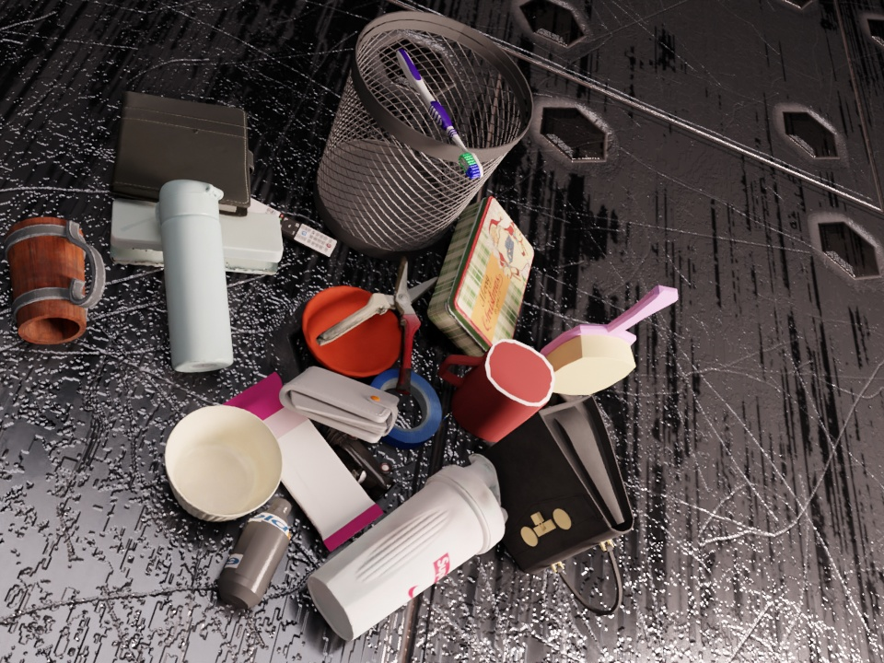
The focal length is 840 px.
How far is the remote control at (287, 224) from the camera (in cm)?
106.0
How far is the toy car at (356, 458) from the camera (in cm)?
90.3
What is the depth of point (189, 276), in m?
0.882
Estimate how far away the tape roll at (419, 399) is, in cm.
97.1
